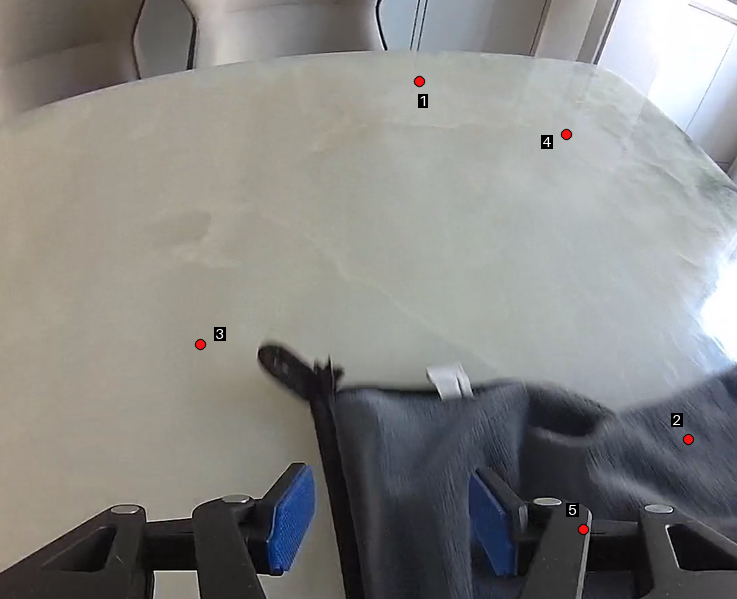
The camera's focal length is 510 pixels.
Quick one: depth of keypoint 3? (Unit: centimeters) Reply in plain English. I'd estimate 26.3 cm.
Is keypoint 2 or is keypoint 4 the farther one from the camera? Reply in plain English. My answer is keypoint 4.
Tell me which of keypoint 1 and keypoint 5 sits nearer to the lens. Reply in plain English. Keypoint 5, it seems.
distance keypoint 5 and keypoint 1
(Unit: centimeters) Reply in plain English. My estimate is 47.3 cm.
